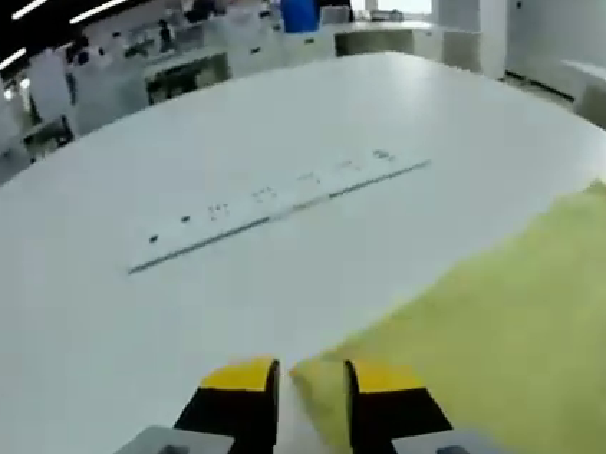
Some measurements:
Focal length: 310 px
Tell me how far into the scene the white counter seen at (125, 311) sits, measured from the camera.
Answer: 18.7 cm
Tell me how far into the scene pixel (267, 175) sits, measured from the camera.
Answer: 29.7 cm
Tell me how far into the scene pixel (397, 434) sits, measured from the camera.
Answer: 6.3 cm
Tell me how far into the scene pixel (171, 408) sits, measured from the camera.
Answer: 13.1 cm
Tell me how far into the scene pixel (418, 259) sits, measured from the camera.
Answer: 19.0 cm
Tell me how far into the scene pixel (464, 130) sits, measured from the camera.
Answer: 33.7 cm
